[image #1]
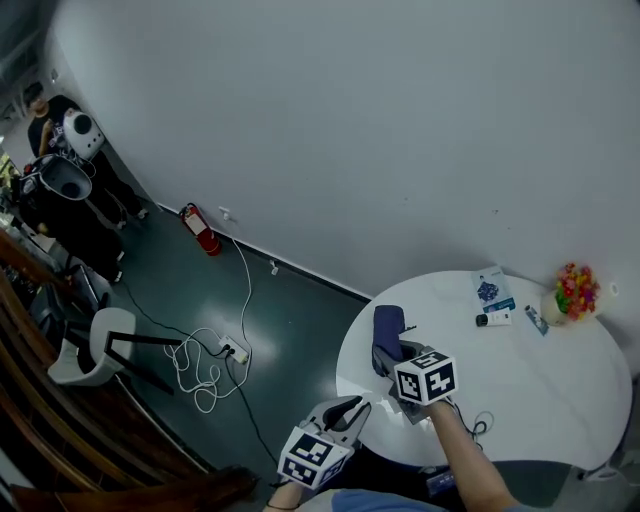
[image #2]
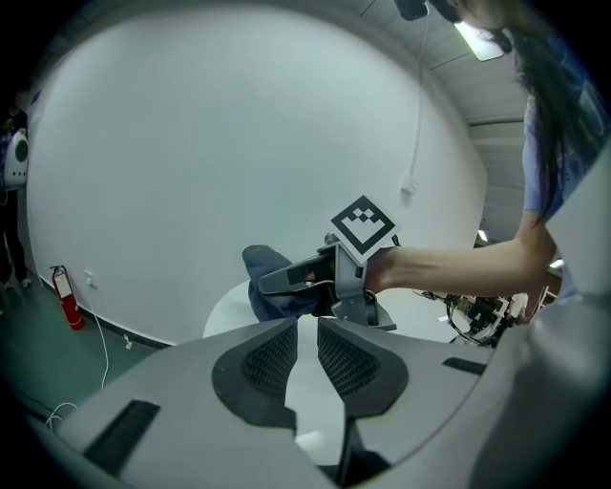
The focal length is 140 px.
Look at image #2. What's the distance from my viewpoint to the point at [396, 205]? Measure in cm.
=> About 72.3 cm.
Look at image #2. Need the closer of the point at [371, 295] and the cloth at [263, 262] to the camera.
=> The point at [371, 295].
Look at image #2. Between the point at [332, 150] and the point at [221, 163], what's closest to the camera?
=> The point at [221, 163].
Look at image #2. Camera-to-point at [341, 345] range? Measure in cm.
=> About 7.8 cm.
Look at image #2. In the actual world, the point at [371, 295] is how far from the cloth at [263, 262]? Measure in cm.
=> About 16.7 cm.
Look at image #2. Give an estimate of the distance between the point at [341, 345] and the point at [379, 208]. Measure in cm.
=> About 14.1 cm.
